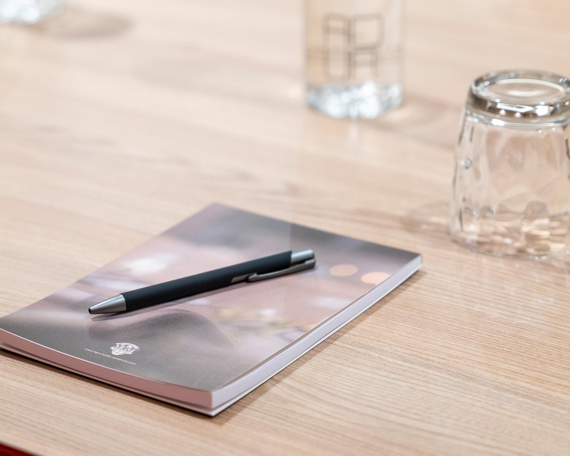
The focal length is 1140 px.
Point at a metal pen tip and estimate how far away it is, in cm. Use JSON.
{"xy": [109, 305], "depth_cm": 57.3}
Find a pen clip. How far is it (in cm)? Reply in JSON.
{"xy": [283, 271], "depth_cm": 61.2}
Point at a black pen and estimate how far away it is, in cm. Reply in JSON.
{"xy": [208, 281], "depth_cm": 59.5}
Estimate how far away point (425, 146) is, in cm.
80.9
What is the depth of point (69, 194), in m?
0.735
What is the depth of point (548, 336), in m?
0.587
